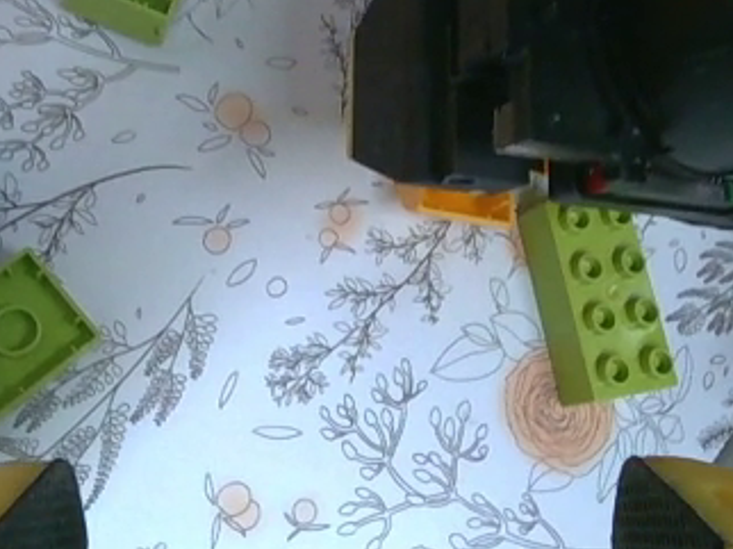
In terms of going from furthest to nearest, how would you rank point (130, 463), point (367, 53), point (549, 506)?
point (549, 506)
point (130, 463)
point (367, 53)

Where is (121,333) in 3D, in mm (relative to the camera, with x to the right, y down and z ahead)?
(-69, 16, 249)

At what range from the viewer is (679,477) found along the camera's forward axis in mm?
86

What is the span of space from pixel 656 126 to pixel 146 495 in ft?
0.527

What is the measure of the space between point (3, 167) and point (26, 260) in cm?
3.3

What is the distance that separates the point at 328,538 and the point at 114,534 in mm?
59

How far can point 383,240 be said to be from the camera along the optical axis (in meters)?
0.283

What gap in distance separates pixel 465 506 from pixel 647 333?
7.9 cm

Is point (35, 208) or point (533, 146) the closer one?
point (533, 146)

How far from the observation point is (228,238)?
26.6 cm

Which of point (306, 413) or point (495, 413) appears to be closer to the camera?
point (306, 413)

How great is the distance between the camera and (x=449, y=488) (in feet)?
0.894

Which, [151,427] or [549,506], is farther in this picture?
[549,506]

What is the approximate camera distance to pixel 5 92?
25.2cm

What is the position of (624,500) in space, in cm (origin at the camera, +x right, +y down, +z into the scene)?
(2.6, 2.3, 9.4)

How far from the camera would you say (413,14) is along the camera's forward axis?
197mm

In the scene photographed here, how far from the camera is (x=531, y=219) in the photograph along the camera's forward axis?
291 mm

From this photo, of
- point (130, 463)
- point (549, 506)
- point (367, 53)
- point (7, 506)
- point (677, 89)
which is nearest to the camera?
point (7, 506)

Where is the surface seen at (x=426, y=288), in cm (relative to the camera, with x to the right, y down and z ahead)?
(1.9, 0.4, 28.5)

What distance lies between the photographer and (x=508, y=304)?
0.962 feet

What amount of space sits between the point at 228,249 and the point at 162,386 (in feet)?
0.145

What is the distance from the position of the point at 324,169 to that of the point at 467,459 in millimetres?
99

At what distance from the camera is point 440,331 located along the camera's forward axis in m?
0.283
